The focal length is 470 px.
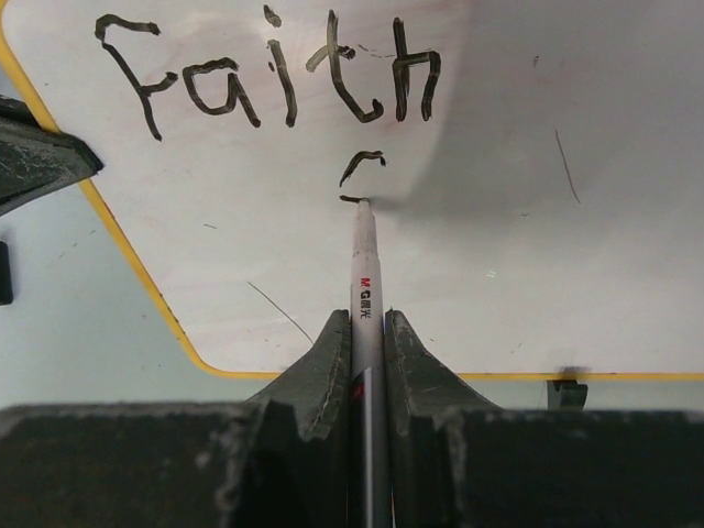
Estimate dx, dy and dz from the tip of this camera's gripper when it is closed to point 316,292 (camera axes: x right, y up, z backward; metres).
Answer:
(-0.022, 0.005, -0.070)

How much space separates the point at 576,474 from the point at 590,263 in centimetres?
18.2

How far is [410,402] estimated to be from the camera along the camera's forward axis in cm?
7.6

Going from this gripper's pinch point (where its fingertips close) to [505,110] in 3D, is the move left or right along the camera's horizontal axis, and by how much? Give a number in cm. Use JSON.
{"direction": "right", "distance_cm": 4.2}

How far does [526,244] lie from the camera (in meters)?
0.188

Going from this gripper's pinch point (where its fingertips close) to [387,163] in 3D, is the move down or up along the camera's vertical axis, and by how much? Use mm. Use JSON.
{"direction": "up", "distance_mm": 53}

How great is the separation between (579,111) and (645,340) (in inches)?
5.43

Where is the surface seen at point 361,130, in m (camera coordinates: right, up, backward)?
(0.003, 0.045, -0.158)

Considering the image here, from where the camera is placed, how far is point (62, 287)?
32.0 cm

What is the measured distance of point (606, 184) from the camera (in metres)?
0.163

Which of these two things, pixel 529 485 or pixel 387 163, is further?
pixel 387 163

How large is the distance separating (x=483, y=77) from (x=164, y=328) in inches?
9.87

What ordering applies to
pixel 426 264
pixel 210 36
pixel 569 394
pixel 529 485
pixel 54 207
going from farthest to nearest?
pixel 54 207 → pixel 569 394 → pixel 426 264 → pixel 210 36 → pixel 529 485

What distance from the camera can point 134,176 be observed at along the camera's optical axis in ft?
0.591

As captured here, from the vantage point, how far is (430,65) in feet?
0.458

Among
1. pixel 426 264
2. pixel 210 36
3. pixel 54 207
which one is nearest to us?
pixel 210 36

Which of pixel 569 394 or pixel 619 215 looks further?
pixel 569 394

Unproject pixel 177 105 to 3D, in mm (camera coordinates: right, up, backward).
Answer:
(-57, 52, -158)

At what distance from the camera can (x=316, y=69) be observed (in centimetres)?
14.5

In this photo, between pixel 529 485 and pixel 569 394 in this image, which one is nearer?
pixel 529 485

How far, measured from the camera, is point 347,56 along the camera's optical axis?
14.1 cm

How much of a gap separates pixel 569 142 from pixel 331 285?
0.114 metres

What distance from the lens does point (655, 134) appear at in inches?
5.81

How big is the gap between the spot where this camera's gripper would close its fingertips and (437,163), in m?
0.060

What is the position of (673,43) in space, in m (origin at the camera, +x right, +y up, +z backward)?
(0.090, 0.062, -0.127)

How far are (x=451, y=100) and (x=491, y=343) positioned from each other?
0.439 feet
